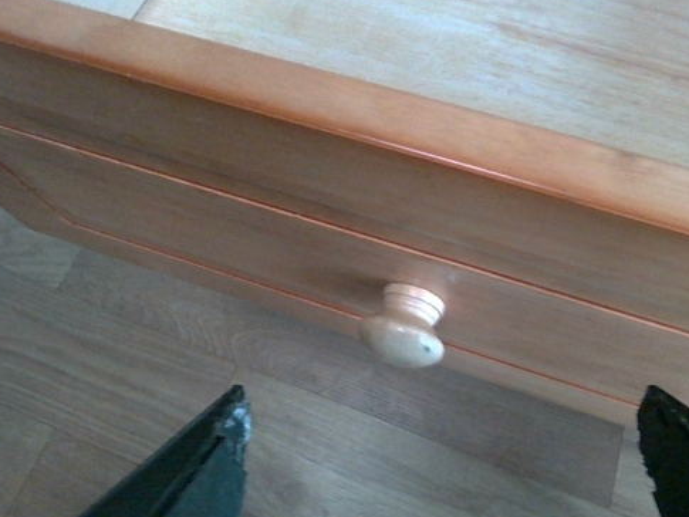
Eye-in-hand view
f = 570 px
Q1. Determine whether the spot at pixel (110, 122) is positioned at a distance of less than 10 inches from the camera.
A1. Yes

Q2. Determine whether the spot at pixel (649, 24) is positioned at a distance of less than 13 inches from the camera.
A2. Yes

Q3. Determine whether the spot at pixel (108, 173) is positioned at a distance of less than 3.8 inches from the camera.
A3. No

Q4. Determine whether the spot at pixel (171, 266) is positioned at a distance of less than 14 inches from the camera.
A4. Yes

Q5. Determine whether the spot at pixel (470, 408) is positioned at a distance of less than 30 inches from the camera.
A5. Yes

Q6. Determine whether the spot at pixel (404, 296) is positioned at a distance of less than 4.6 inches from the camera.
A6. No

